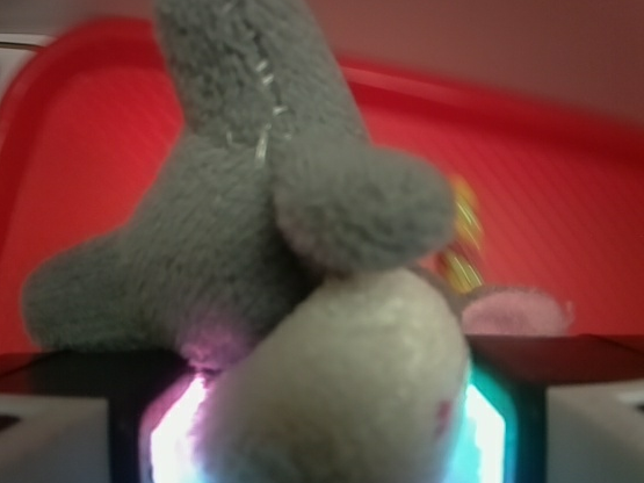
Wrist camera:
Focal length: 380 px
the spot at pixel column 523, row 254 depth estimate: 19.9 cm
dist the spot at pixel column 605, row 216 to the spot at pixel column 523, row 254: 5.6 cm
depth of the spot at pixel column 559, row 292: 19.8 cm
